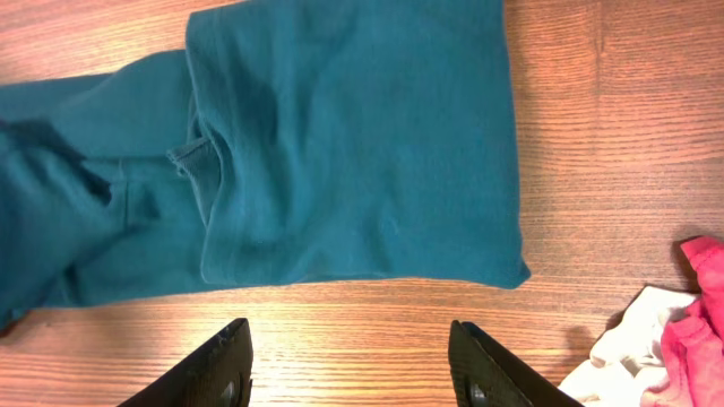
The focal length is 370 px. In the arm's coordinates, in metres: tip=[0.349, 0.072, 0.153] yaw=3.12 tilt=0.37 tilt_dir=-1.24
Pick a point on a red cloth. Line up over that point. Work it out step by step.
Red cloth: pixel (692, 335)
Spot straight below the gripper: (389, 240)
Offset right in the picture ≈ 0.180 m
Offset up in the picture ≈ -0.052 m
Picture right, in the arm's axes = (cos(yaw), sin(yaw)) = (cos(3.12), sin(3.12)) = (-1.000, 0.022)
Picture up, in the arm's axes = (-sin(yaw), cos(yaw)) = (-0.022, -1.000)
Move = offset right × picture right + offset up × picture up = 0.180 × (-1.000, 0.022) + (-0.052) × (-0.022, -1.000) = (-0.179, 0.056) m
Goal = tip + move = (0.349, 0.072) + (-0.179, 0.056) = (0.170, 0.128) m
Length of the move = √((-0.179)² + 0.056²) = 0.188 m
Already lined up (within 0.02 m)? 0.188 ≥ 0.02, so no
